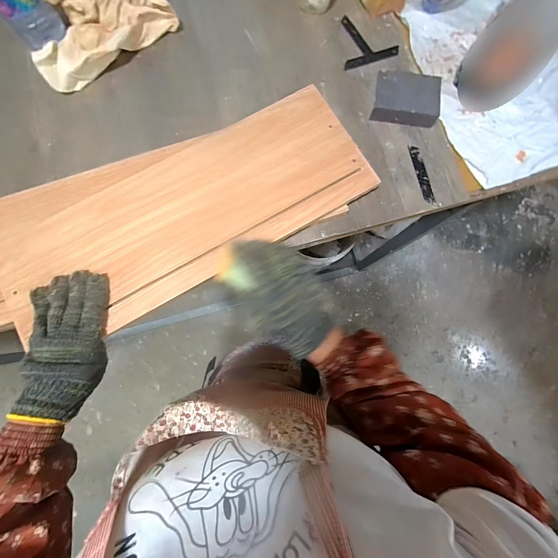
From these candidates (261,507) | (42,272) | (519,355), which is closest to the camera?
(261,507)

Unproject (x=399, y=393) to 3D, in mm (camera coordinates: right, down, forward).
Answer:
(130, 123, 275)

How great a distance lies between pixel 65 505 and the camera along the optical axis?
27.9cm

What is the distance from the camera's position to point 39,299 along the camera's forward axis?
32.1 centimetres

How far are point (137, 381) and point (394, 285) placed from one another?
126.0 cm

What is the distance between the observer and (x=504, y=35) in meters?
0.360

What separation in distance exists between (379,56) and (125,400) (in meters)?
1.444

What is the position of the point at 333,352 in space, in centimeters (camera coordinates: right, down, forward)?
(6.3, 8.4, 29.5)

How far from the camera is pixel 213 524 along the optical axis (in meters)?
0.171

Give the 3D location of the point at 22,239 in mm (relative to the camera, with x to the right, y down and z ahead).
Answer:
(-351, -55, 351)

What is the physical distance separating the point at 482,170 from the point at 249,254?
388 mm

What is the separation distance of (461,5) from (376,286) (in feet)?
3.056

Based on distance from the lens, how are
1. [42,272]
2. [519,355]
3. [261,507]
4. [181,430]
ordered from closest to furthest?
1. [261,507]
2. [181,430]
3. [42,272]
4. [519,355]

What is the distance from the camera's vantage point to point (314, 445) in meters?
0.204

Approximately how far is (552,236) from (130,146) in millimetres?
1698

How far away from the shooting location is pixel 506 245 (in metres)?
1.201

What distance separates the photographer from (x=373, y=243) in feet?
3.991

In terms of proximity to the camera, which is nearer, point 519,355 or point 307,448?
point 307,448

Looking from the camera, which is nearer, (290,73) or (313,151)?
(313,151)

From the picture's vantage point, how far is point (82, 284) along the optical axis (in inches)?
12.68

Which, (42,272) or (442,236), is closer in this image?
(42,272)

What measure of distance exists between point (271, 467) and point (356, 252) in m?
1.090

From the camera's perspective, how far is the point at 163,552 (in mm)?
160
